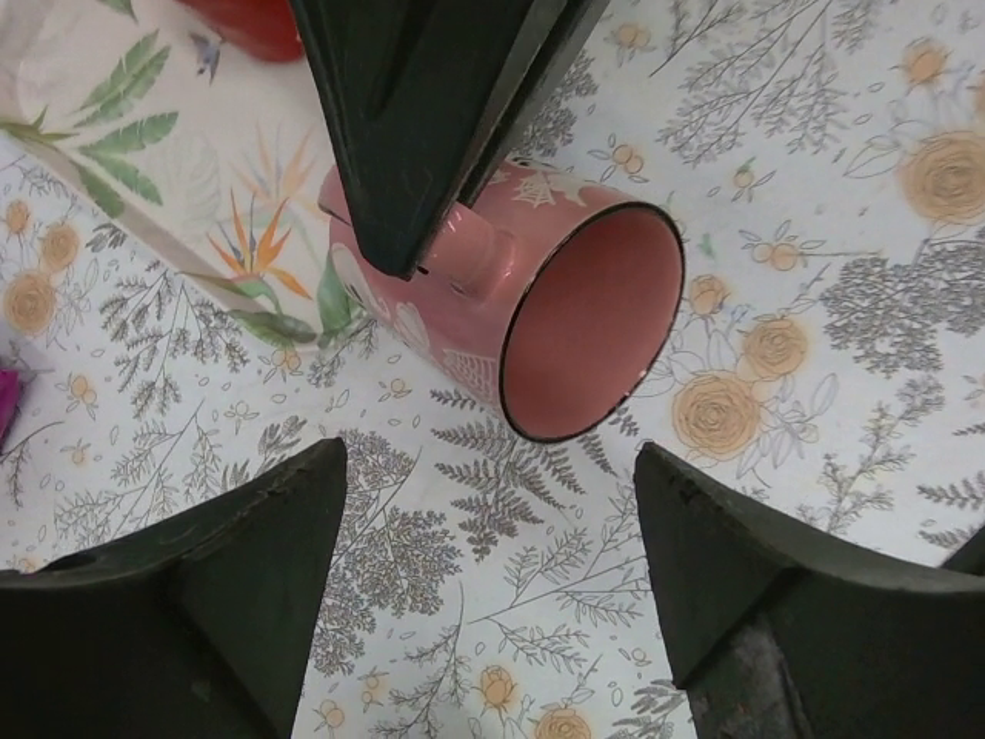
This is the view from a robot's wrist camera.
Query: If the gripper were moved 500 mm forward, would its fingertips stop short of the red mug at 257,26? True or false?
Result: false
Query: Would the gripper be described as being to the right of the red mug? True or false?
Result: true
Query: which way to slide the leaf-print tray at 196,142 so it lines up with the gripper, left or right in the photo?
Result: right
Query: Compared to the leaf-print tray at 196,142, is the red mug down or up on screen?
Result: up
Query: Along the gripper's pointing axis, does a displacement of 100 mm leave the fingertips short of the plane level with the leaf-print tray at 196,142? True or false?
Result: true
